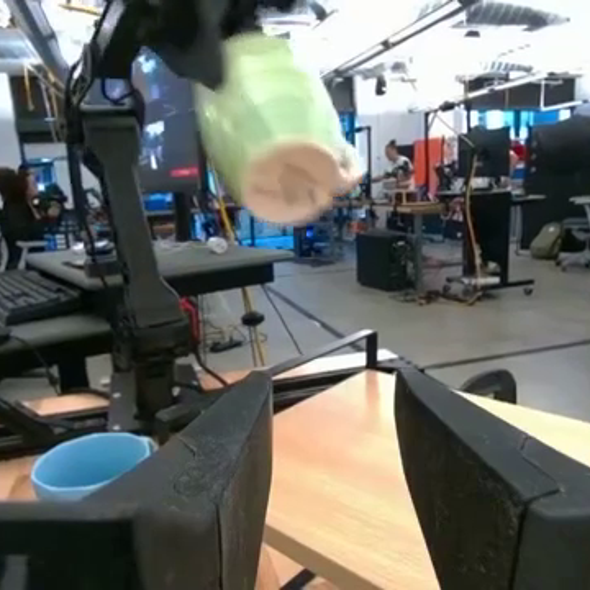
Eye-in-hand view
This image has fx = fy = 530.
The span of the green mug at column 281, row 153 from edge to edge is 0.081 meters.
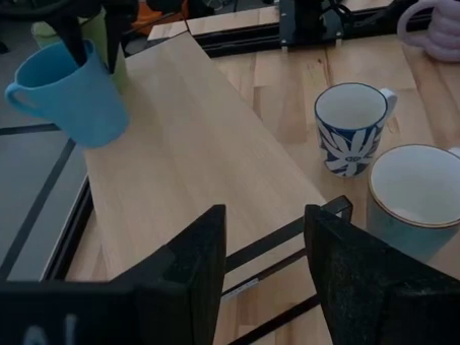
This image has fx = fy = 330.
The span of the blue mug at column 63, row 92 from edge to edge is 0.085 meters.
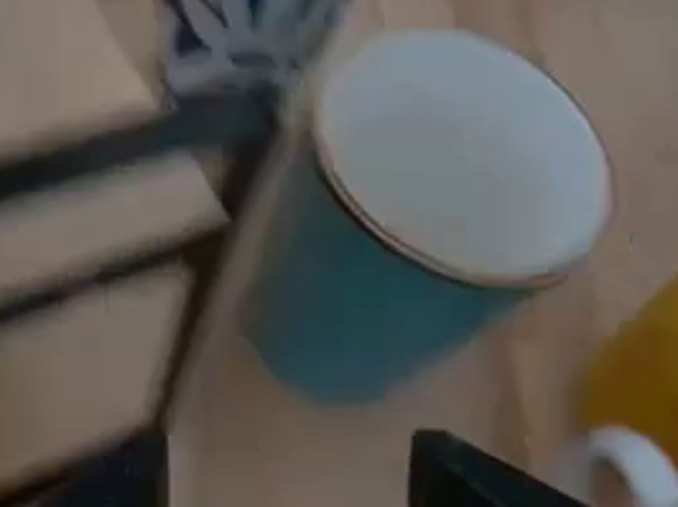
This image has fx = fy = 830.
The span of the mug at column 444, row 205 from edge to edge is 0.081 meters.
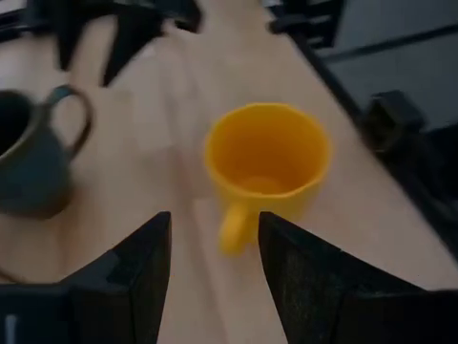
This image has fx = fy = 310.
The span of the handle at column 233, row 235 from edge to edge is 0.017 meters.
